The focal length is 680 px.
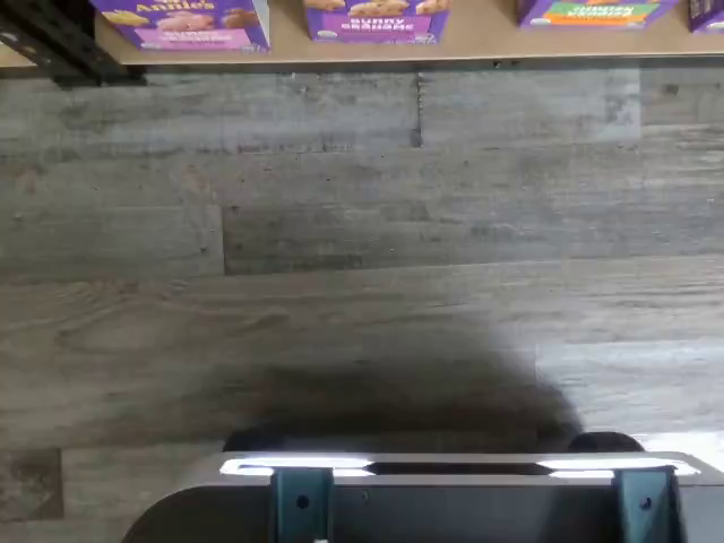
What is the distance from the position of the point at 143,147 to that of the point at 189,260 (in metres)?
0.144

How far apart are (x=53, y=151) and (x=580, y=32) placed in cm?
61.7

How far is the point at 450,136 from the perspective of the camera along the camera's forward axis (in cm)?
81.7

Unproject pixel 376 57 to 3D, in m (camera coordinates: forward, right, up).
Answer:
(0.752, 0.005, 0.249)

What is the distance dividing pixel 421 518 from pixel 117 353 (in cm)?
47.8

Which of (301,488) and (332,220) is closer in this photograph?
(301,488)

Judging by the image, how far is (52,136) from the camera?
2.664ft

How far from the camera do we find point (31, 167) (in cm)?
81.1

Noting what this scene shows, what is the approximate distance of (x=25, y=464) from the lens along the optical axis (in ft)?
2.663

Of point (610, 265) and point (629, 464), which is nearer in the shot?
point (629, 464)

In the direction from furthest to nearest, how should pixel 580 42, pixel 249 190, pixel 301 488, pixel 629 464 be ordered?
pixel 249 190 > pixel 580 42 > pixel 629 464 > pixel 301 488

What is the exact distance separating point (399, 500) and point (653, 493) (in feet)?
0.566

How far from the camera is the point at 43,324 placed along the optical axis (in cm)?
81.2

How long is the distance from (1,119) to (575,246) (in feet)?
2.288

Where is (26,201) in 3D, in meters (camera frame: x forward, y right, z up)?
(0.811, -0.407, 0.097)

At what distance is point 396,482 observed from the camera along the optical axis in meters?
0.491

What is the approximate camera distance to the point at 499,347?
2.681 feet

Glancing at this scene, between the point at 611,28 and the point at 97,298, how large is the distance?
25.82 inches

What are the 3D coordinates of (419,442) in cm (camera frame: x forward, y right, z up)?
(81.6, 5.7, -19.0)

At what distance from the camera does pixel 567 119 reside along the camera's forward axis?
81.9cm

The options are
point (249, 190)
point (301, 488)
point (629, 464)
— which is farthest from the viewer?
point (249, 190)

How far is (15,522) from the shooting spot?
2.663ft
